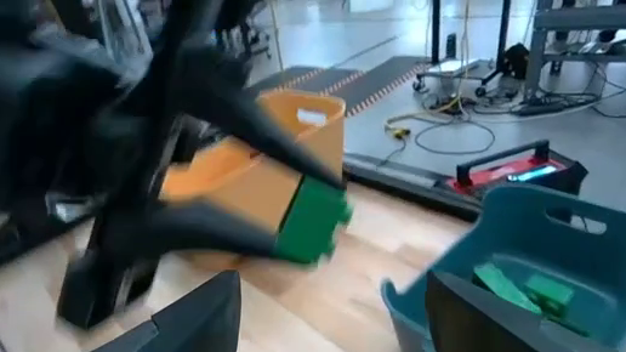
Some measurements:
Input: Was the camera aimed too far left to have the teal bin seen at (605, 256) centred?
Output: yes
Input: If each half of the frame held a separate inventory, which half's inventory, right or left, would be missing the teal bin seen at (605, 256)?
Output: left
